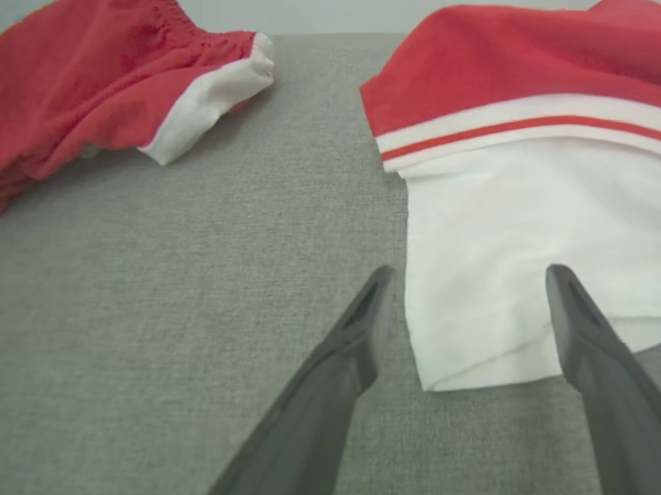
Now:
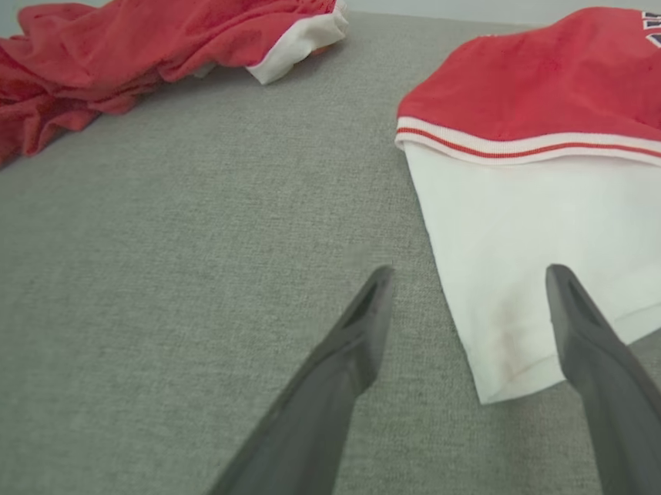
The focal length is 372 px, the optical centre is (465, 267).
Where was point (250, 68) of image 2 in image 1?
[142, 149]
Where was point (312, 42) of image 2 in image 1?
[221, 103]
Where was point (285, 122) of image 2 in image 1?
[188, 224]
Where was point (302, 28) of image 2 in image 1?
[203, 89]
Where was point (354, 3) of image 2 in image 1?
[301, 19]
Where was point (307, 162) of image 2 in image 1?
[214, 293]
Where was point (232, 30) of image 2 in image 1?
[106, 104]
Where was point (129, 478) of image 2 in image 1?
out of view
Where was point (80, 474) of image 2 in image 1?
out of view
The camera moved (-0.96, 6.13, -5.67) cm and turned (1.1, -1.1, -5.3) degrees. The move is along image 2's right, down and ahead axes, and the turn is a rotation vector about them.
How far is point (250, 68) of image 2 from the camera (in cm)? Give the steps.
Match in image 1: (142, 149)
Lens distortion: too large to triangulate
Depth: about 23.8 cm
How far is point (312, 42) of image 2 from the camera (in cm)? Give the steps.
Match in image 1: (221, 103)
Lens distortion: small
Corrected for the turn = (221, 103) rotated by (-1.1, 1.1, 5.3) degrees = (249, 92)
Shift in x = 249 - 312 = -63 px
Pixels from centre = 249 - 465 = -216 px
Depth = (focal length * move right - pixels from centre * move ahead) / shift = (372 * (-0.96) - (-216) * (-5.67)) / (-63) = (-357.12 - 1224.72) / (-63) = -1581.84 / (-63) = 25.1 cm
